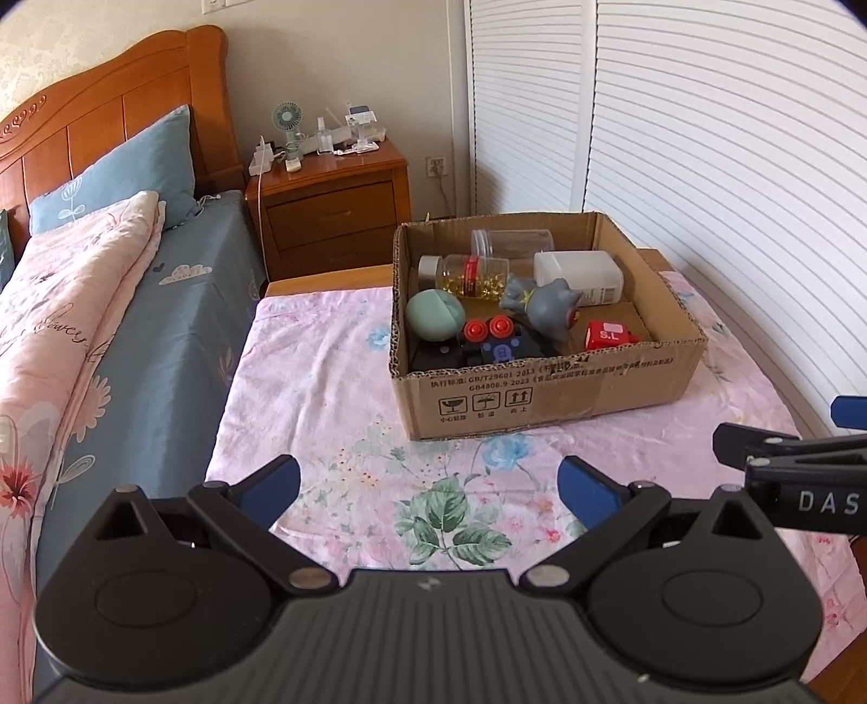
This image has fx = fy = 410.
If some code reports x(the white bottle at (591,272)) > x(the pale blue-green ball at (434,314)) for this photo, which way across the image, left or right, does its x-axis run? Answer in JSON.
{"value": "right"}
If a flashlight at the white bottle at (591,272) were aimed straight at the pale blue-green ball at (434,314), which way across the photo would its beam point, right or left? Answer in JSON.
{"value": "left"}
